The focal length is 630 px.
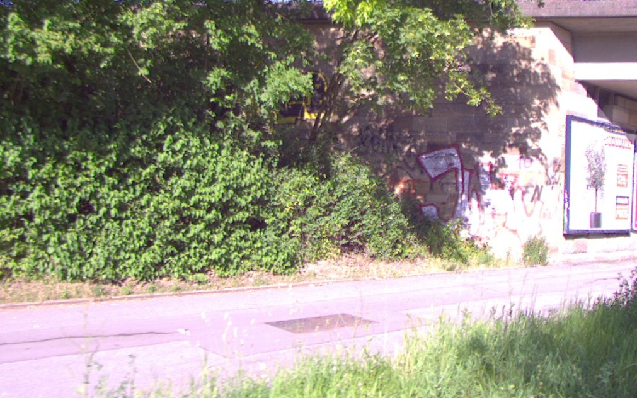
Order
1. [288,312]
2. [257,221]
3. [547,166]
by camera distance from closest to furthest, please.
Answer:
[288,312], [257,221], [547,166]

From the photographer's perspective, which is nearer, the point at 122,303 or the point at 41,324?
the point at 41,324

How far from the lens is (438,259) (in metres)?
12.5

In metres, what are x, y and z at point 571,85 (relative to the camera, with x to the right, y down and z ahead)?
(6.07, -2.61, 15.14)

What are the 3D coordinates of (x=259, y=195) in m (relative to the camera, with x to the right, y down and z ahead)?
(-0.92, -0.04, 9.81)

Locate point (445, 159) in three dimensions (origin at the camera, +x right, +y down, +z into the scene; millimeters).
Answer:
(2978, -888, 14751)

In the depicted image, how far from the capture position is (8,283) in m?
7.73

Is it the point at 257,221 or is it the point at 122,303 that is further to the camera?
the point at 257,221

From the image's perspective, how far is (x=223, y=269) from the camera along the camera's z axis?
9613mm

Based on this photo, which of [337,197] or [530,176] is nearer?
[337,197]

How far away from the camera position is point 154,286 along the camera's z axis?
28.0ft

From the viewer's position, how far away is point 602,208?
1612 centimetres

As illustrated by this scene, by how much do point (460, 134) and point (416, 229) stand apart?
2.58 m

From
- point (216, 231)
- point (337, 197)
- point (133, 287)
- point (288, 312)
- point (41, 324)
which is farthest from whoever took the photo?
point (337, 197)

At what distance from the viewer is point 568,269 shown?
44.7 ft

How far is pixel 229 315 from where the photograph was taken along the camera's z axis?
7.09 m

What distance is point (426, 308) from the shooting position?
8.26 meters

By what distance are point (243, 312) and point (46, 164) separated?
310cm

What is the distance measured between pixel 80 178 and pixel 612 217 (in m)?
13.7

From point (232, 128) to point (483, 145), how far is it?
6.91 meters

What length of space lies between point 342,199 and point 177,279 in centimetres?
352

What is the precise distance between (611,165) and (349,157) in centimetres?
808

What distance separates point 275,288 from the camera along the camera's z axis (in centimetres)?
951
